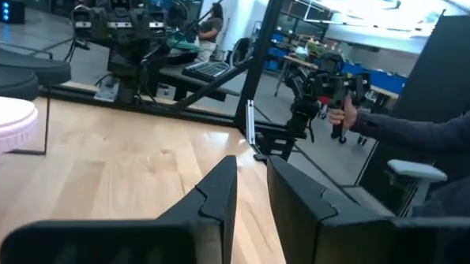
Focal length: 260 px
<question>I need to center on the light pink slide. Shift left or right?</question>
<answer>left</answer>
<question>find the forward offset of the light pink slide from the fingertips along the gripper's axis
Give it in m. Just the number.</question>
<answer>0.09</answer>
